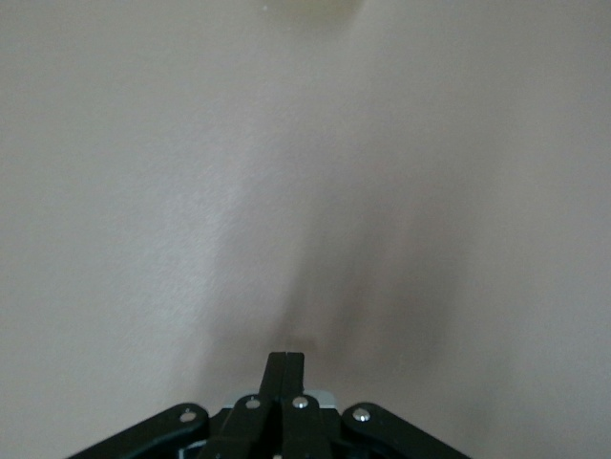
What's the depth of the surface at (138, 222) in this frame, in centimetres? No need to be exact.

18 centimetres.

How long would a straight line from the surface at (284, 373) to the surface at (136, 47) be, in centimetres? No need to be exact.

17 centimetres.

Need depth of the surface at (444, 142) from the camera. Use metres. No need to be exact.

0.20 metres.

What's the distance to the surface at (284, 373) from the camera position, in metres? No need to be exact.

0.14 metres.

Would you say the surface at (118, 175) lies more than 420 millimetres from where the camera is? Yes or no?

No.

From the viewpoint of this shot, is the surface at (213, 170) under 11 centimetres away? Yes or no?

No.

